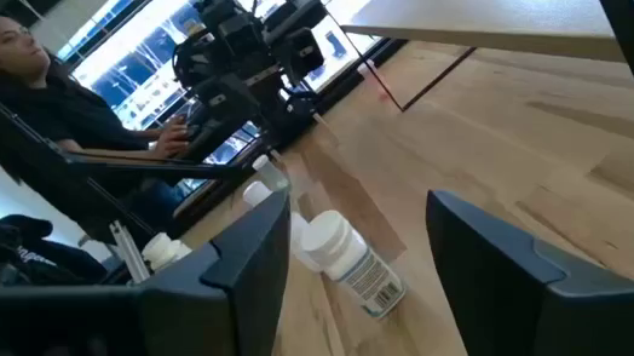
### Does the small bottle at (x=275, y=179) fall short of being as close to the camera as the white bottle at (x=334, y=245)?
[1] yes
[2] no
1

### If a depth cutoff kept only the closer of the small bottle at (x=275, y=179) and the white bottle at (x=334, y=245), would the small bottle at (x=275, y=179) be kept?
[1] yes
[2] no
2

